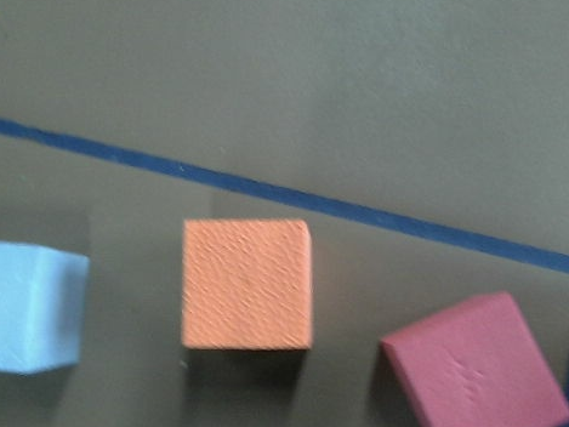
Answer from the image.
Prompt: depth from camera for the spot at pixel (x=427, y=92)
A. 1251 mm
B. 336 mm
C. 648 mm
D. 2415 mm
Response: B

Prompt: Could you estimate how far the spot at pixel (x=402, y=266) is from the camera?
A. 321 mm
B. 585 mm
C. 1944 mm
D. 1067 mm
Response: A

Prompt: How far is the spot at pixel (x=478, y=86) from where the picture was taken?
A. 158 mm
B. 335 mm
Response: B

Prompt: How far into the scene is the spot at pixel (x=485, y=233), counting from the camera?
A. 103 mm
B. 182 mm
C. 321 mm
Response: C

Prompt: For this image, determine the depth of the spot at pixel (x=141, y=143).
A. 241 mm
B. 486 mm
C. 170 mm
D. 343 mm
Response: D

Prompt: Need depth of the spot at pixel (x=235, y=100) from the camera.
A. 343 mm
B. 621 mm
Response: A

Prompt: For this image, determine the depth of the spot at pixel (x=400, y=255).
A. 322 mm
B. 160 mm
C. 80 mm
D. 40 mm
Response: A

